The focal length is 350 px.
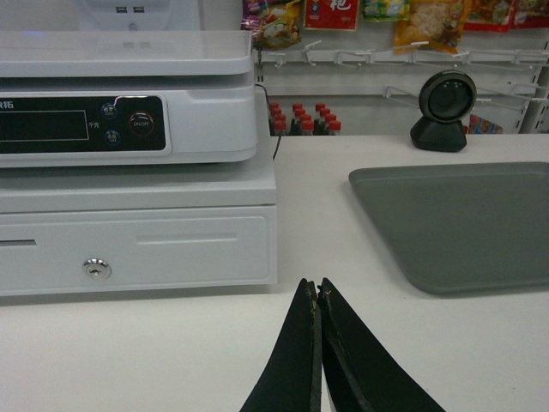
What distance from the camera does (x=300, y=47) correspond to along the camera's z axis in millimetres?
1022

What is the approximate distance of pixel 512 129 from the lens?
3.970 ft

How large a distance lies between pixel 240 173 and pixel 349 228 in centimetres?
18.0

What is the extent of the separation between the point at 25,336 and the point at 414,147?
63.8 centimetres

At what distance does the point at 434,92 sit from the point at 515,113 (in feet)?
2.587

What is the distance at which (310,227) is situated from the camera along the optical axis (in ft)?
1.356

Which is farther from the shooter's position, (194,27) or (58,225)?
(194,27)

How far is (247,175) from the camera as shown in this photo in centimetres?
28.0

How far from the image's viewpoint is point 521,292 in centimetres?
31.9

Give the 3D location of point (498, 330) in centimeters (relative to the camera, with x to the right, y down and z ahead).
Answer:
(17.8, 9.6, 28.1)

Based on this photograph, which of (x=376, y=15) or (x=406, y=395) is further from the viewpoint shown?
(x=376, y=15)

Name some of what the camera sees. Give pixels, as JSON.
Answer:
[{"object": "silver tray", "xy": [463, 223]}]

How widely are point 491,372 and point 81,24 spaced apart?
662 mm

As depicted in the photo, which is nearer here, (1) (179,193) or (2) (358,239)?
(1) (179,193)

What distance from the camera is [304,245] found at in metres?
0.382

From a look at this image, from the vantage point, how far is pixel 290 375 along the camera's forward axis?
66 millimetres

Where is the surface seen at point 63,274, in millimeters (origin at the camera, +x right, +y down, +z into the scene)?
(-178, 51, 283)

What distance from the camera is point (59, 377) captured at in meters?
0.245
